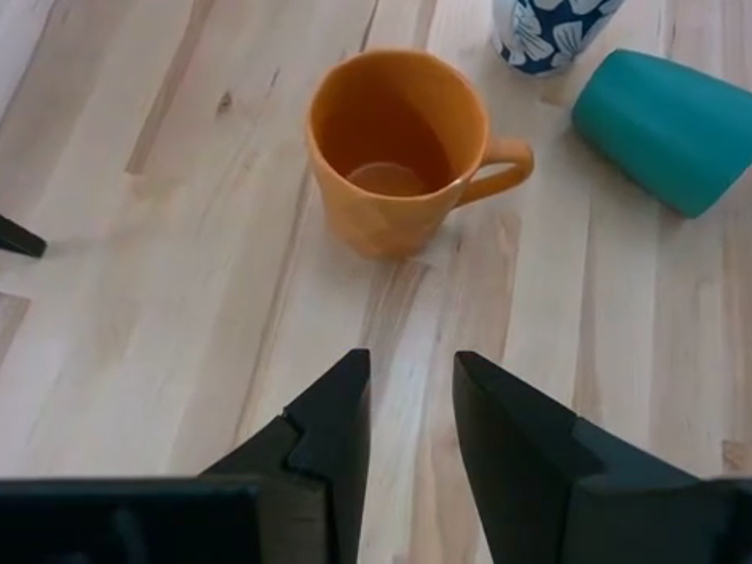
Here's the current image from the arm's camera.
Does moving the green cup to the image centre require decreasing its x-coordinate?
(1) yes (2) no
(1) yes

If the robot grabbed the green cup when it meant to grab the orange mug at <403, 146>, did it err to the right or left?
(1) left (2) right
(2) right

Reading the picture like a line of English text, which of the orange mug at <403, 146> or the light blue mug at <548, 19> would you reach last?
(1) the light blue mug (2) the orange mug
(1) the light blue mug

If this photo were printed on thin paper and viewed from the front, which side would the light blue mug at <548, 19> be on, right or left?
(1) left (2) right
(2) right

